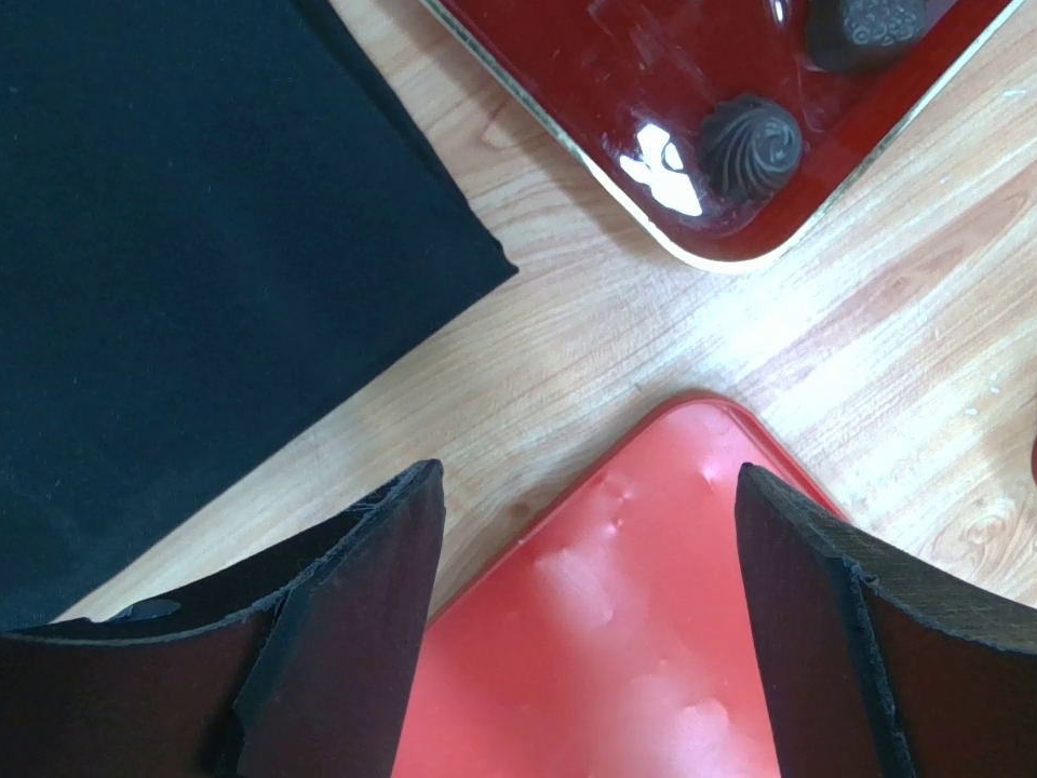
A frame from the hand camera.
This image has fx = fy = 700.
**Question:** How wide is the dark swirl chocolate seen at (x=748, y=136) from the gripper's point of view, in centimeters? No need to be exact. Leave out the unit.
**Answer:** 3

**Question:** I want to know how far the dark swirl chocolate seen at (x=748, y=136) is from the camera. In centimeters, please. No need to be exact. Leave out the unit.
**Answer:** 19

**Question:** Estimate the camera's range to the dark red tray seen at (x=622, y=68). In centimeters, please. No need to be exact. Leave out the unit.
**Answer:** 19

